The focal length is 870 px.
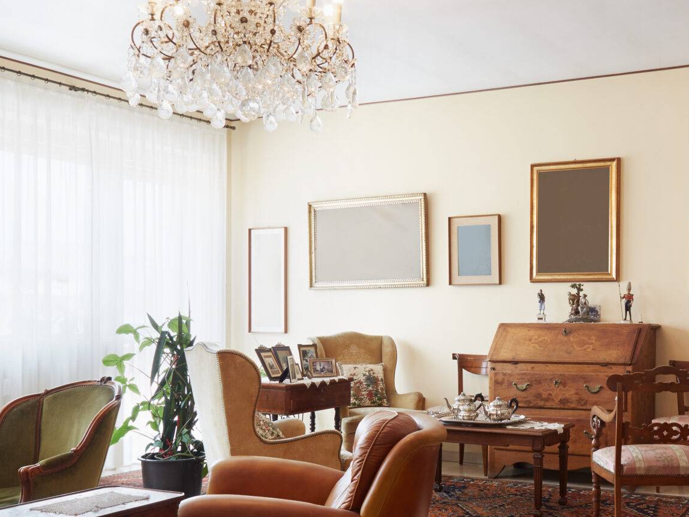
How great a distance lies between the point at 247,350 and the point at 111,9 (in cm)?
340

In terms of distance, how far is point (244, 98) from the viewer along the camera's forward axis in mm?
3883

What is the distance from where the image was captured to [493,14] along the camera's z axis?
5.22m

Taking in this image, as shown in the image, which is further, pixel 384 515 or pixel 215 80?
pixel 215 80

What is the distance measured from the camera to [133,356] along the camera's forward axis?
658 cm

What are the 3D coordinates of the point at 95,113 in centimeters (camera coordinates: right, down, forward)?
(-179, -105, 702)

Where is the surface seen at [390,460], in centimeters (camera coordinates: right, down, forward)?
(15, 65, 278)

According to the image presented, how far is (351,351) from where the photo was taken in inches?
277

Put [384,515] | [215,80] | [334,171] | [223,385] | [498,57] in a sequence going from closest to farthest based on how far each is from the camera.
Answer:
[384,515] < [215,80] < [223,385] < [498,57] < [334,171]

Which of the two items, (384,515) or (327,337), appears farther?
(327,337)

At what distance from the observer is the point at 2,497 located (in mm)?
3910

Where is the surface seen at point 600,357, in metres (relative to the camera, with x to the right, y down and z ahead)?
(1.74, 0.67, 5.71)

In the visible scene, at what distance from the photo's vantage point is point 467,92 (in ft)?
22.8

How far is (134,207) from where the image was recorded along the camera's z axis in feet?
23.8

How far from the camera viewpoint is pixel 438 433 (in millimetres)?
2871

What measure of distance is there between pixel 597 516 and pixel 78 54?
182 inches

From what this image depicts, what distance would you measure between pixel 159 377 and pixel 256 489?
10.6ft

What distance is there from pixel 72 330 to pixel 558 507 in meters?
3.72

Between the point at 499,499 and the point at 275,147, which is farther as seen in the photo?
the point at 275,147

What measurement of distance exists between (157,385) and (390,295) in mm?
1993

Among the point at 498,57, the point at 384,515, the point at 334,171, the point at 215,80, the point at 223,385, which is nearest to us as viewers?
the point at 384,515

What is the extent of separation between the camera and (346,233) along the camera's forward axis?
756 centimetres

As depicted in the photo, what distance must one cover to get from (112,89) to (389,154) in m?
2.16
